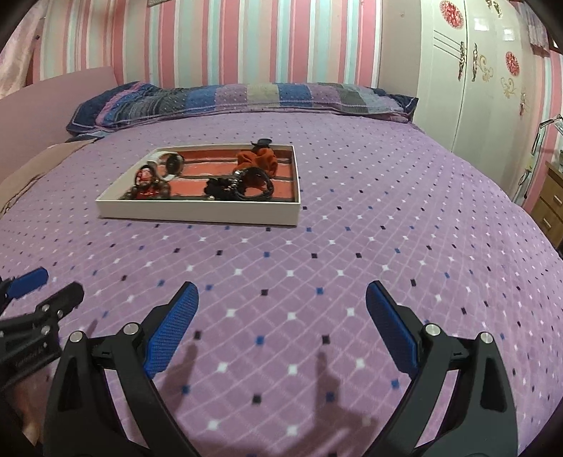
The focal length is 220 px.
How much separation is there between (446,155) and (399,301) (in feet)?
2.478

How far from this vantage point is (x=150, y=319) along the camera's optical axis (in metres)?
0.074

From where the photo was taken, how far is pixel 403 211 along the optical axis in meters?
0.318

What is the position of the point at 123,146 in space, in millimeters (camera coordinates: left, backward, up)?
(596, -631, 306)

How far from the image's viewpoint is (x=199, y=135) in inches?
24.50

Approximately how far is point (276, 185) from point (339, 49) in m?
1.628

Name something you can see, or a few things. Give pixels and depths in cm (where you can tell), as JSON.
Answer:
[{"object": "shallow white box tray", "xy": [197, 212], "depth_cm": 27.6}, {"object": "white wardrobe", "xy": [487, 85]}, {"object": "white-strapped watch", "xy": [167, 162], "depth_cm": 38.7}, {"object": "orange scrunchie", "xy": [258, 158], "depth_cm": 35.3}]

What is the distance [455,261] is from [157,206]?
0.414 metres

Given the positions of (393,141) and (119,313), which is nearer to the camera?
(119,313)

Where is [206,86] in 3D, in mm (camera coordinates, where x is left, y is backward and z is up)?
(585, -1390, 1107)

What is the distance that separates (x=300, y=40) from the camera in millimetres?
1201

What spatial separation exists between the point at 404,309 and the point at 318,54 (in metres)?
1.822

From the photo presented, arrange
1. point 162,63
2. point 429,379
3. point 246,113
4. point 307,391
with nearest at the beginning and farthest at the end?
point 429,379
point 307,391
point 246,113
point 162,63

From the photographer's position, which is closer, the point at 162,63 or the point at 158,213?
the point at 158,213

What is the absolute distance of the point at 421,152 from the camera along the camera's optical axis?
1.937 feet

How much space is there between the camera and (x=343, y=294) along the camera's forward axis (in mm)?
200

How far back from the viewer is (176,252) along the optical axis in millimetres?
235

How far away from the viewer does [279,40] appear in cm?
120.3
